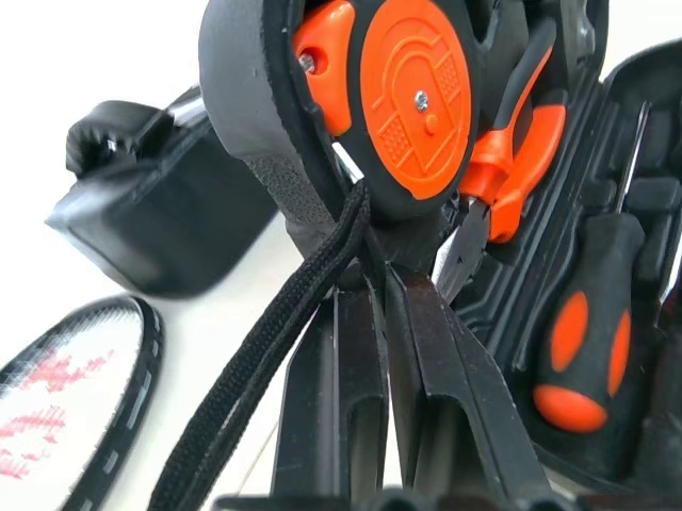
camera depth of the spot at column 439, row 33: 9.7 centimeters
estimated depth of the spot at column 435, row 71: 9.7 centimeters
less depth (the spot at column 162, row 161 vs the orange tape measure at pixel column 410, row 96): the orange tape measure at pixel column 410, row 96
